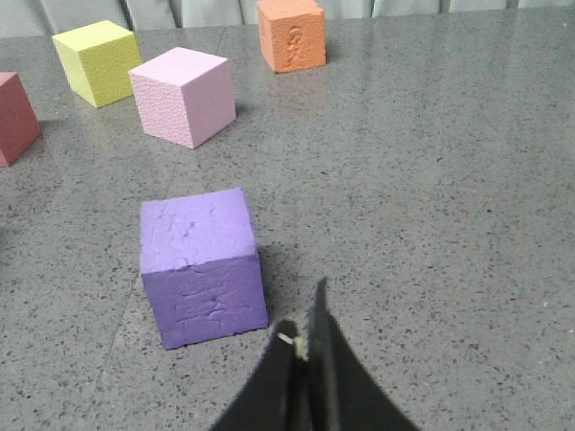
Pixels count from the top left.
Find which of the surface at x=378, y=211 and the surface at x=228, y=382 lies farther from the camera. -> The surface at x=378, y=211 is the farther one.
Compute the depth of the purple cube at x=202, y=266 in camera coordinates. In cm, please. -> The camera is 25.8 cm from the purple cube at x=202, y=266.
How far from the camera would you say the surface at x=500, y=420 is? In cm, please. -> Roughly 24.3 cm.
I need the actual distance from the surface at x=262, y=50 to the purple cube at x=202, y=266, not the on-screen one. In cm, please. -> Around 41.7 cm.
